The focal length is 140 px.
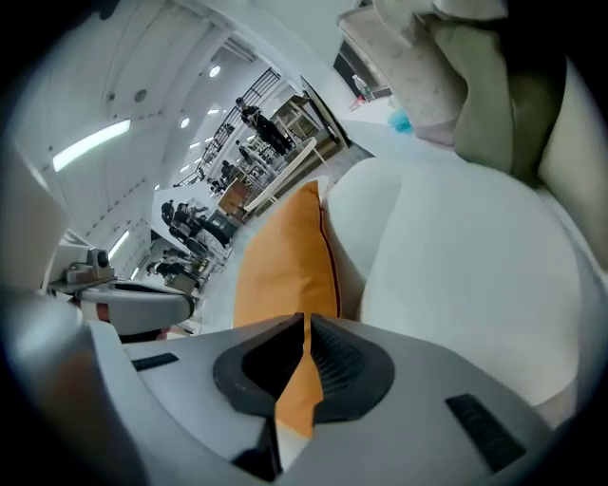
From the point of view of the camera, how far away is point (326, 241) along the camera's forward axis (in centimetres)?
26.7

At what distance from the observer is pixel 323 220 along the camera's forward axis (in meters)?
0.301

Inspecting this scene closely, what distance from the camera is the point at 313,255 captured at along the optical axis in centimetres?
25.5

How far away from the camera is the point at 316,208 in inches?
12.13

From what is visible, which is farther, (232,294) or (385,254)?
(232,294)

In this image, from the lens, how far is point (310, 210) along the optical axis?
310 millimetres

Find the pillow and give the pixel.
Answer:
[284,266]

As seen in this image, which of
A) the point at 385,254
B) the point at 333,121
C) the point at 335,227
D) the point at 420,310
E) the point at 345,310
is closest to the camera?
the point at 420,310

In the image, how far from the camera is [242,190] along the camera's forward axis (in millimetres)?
2701

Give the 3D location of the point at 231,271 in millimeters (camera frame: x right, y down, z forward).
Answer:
(-1087, 410, 1945)

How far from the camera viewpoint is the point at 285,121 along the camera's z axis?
2.071 meters

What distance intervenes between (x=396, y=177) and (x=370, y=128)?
0.528 meters

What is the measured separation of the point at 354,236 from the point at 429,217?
127mm

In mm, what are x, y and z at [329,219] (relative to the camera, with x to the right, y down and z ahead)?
(49, -49, 296)

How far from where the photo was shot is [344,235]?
0.857 feet

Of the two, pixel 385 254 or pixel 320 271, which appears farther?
pixel 320 271

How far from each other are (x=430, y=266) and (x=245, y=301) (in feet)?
1.249

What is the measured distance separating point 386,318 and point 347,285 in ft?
0.299
